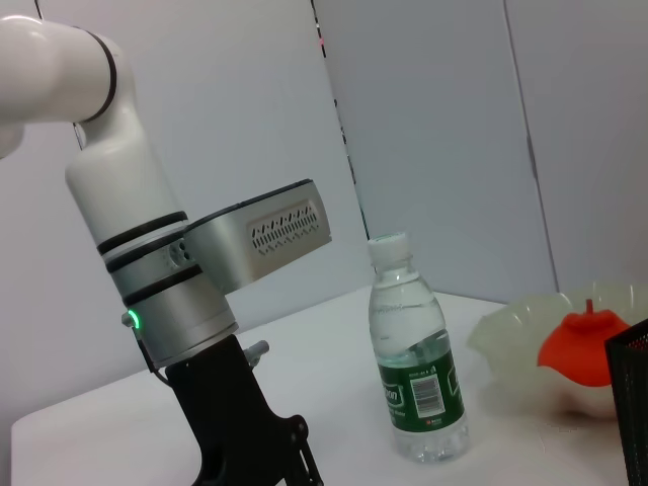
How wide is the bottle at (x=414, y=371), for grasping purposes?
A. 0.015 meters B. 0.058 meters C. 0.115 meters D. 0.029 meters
B.
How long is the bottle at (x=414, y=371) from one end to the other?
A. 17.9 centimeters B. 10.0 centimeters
A.
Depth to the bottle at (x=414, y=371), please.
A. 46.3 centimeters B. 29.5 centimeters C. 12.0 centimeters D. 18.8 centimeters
A.
